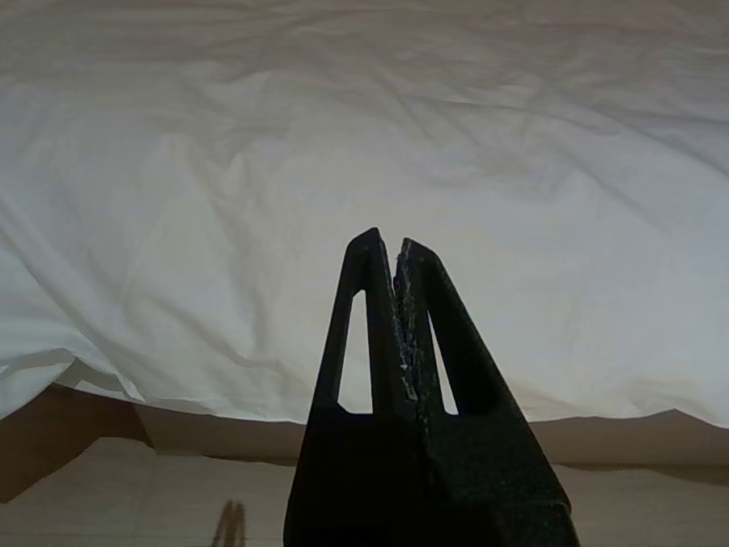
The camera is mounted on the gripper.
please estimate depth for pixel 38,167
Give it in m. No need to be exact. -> 0.43
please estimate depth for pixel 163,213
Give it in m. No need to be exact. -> 0.43
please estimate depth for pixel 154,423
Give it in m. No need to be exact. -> 0.76
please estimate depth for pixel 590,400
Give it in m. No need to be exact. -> 0.48
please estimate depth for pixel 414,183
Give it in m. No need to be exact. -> 0.43
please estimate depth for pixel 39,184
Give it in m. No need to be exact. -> 0.43
